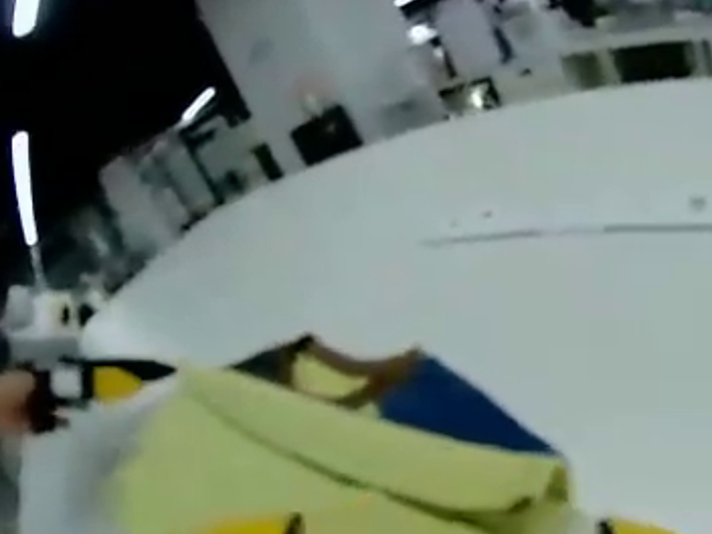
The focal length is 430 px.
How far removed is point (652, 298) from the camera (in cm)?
20.7

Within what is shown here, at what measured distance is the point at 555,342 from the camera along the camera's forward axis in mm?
221

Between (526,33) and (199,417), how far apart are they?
2.379 metres

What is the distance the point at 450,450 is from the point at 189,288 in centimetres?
76.5

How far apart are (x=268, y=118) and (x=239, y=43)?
66.5 cm

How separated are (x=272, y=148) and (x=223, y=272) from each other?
272.2 centimetres

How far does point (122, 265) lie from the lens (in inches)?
210.79

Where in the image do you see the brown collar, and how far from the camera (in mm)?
[340,359], 306 mm

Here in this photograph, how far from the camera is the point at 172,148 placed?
586.1 centimetres

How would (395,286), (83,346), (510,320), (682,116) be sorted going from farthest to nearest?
(83,346) → (682,116) → (395,286) → (510,320)

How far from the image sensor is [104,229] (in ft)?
17.206

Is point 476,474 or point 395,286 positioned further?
point 395,286

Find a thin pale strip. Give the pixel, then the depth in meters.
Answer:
(585, 221), 0.315 meters

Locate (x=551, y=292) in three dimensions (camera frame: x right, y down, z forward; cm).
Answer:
(13.0, 1.5, 26.3)

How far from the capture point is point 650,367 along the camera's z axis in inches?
6.69

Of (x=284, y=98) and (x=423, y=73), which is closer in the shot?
(x=423, y=73)

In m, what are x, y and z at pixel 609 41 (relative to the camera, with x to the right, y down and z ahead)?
(1.278, -1.297, 1.767)

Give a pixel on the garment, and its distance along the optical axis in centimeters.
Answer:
(361,528), 17.1 centimeters

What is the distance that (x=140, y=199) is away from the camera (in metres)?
5.589

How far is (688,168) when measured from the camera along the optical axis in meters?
0.310
